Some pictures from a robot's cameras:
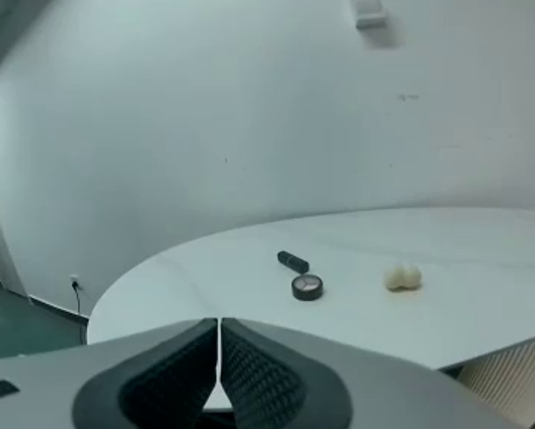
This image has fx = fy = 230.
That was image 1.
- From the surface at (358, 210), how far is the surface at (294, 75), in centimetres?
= 45.0
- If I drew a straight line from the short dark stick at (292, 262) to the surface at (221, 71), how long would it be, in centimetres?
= 63.2
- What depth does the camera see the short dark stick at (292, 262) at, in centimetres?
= 43.9
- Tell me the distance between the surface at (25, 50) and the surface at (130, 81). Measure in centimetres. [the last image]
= 114.5
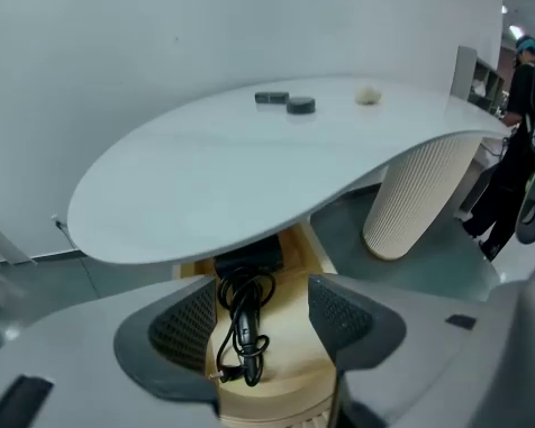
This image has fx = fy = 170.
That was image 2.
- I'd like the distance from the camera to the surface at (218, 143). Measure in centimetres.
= 20.7
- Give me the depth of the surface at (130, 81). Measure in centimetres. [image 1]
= 71.4
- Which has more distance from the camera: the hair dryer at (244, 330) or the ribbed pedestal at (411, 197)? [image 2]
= ribbed pedestal
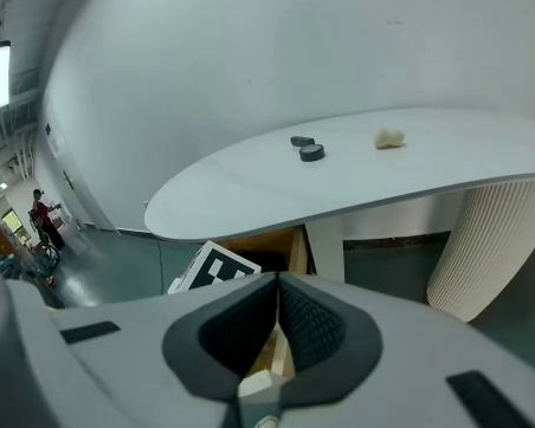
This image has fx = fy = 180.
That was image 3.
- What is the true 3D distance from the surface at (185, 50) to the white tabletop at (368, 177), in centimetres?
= 92.1
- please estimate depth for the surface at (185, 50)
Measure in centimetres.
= 56.3
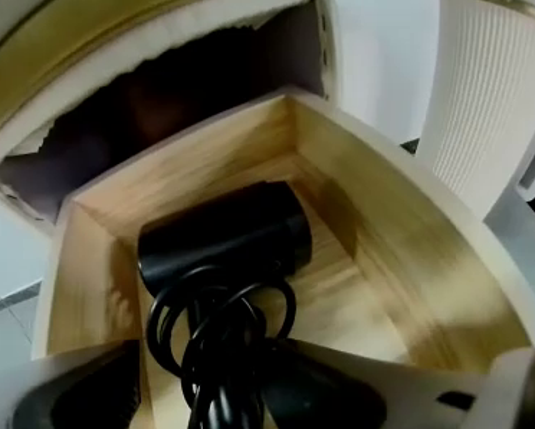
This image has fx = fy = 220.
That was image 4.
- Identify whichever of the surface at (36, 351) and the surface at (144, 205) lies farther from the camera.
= surface at (144, 205)
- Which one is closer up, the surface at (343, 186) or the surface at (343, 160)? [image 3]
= surface at (343, 186)
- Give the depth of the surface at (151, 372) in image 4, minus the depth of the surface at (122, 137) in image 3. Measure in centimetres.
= -88.9
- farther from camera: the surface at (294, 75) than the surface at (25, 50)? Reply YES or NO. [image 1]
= NO
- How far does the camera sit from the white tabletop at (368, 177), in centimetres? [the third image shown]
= 22.3
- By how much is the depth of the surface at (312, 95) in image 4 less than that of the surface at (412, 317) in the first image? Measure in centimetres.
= 11.0
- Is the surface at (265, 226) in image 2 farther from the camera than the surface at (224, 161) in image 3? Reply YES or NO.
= NO
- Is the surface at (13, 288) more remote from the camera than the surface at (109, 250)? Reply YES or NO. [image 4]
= YES
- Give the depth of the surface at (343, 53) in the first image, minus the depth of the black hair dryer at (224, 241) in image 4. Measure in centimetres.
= 45.8
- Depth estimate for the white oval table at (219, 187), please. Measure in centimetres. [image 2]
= 14.8
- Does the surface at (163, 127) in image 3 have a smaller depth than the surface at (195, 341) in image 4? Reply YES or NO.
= NO
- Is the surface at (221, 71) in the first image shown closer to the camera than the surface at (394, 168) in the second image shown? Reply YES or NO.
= NO
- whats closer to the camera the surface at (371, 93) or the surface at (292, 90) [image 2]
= surface at (371, 93)
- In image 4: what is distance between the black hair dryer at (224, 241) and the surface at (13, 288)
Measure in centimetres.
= 147.0
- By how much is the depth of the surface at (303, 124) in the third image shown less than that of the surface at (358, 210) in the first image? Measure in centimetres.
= 9.9
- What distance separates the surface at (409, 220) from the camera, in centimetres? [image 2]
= 62.5
